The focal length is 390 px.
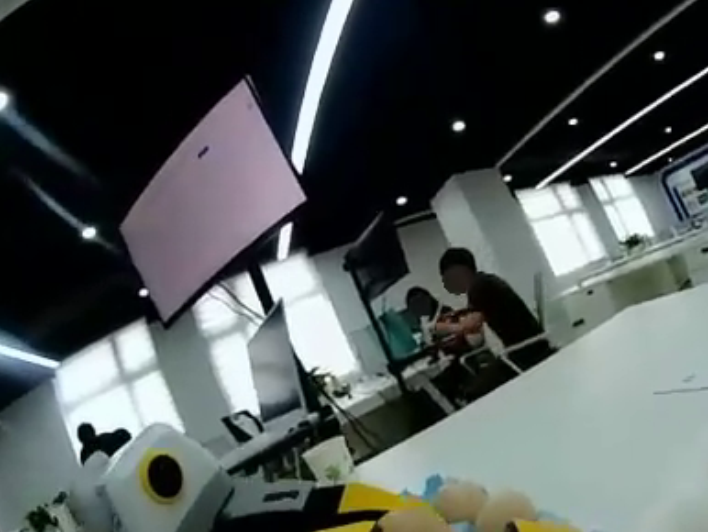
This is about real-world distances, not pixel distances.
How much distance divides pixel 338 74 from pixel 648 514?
9.842 feet

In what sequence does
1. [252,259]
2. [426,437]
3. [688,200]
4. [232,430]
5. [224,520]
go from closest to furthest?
[224,520]
[426,437]
[252,259]
[232,430]
[688,200]

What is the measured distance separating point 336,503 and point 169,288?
0.958 m

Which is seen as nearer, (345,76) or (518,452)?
(518,452)

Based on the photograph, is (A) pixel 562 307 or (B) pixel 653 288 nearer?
(B) pixel 653 288

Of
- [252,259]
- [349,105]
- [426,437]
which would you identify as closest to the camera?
[426,437]

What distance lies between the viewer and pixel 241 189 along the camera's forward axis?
0.831 metres

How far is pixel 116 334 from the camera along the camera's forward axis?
449.4 cm

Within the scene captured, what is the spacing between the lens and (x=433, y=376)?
218.8cm

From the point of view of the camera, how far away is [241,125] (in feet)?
2.651

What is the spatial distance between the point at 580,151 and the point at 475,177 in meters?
1.838

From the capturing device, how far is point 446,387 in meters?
2.202

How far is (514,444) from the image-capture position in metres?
0.402

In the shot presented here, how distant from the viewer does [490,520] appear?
0.603ft

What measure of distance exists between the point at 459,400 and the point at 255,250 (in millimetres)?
1769

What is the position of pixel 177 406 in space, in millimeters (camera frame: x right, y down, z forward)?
(-2323, 1602, 4311)

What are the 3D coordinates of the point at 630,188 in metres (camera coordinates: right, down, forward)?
(4.443, -1.556, 5.203)

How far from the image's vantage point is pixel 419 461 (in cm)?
52.4

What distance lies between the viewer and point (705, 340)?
14.21 inches

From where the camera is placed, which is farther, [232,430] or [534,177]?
[534,177]

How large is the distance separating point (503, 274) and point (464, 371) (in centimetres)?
215.3

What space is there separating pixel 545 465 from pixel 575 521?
0.120 m

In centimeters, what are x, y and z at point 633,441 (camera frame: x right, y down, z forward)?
(24.5, 14.9, 24.9)
